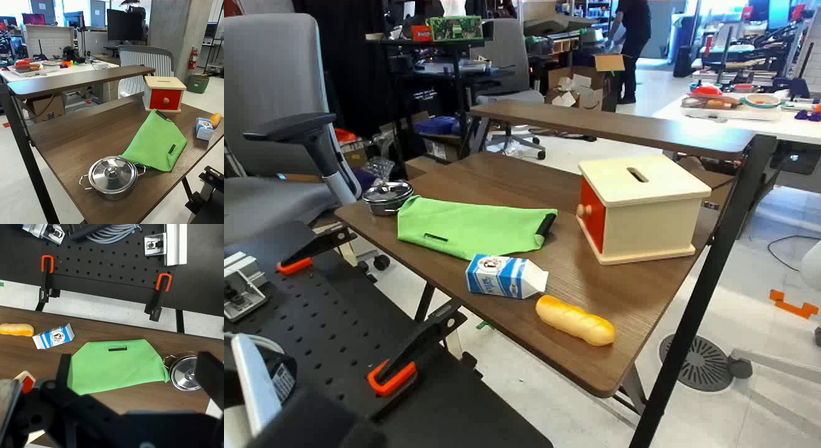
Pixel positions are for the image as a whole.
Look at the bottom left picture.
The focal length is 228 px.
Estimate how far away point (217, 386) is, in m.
0.134
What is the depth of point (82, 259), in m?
0.523
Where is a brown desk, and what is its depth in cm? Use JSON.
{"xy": [100, 330], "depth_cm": 61.0}
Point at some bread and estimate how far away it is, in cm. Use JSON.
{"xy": [15, 329], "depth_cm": 61.6}
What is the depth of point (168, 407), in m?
0.656
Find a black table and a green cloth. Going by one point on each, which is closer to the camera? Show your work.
Black table: at (100, 279), depth ≈ 53.4 cm
Green cloth: at (115, 367), depth ≈ 63.3 cm
Compare the depths: 53.4 < 63.3
Closer to the camera: black table
